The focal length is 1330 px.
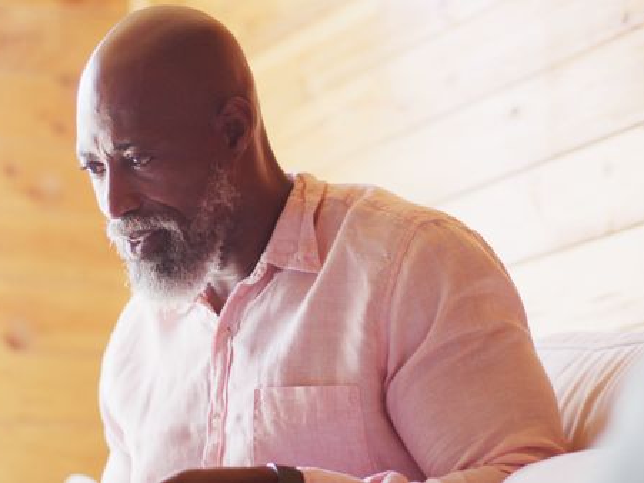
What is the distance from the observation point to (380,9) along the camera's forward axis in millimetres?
2572

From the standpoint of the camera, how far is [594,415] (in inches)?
58.3

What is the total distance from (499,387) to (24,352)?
1.85 metres

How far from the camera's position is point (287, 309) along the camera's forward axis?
5.47 feet

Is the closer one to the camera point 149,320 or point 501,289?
point 501,289

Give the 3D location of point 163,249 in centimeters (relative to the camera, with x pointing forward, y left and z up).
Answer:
(175, 21, -1)

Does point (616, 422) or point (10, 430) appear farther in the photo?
point (10, 430)

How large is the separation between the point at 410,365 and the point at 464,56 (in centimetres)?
95

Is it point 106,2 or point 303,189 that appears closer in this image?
point 303,189

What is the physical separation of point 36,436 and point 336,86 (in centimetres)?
109

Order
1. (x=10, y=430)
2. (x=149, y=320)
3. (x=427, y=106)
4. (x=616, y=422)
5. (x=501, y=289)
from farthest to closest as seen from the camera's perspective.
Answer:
(x=10, y=430) → (x=427, y=106) → (x=149, y=320) → (x=501, y=289) → (x=616, y=422)

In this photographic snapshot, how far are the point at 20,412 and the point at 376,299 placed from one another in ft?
5.53

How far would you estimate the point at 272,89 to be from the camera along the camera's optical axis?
2.91 meters

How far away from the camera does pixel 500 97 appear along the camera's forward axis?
7.31 feet

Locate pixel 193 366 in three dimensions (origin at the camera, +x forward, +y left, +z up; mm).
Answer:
(1753, 170, -165)

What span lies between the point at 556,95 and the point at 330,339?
2.34 feet

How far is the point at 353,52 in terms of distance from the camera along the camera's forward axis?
8.68 ft

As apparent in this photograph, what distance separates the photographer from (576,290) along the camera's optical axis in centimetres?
206

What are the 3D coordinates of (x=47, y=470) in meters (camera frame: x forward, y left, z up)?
(3.04, 0.63, -0.53)

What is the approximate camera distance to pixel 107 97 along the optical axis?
67.5 inches

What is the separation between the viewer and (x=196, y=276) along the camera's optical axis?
1.74 metres

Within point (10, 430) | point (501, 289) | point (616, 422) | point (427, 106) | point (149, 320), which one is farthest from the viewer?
point (10, 430)

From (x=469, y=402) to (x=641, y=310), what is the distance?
55 cm
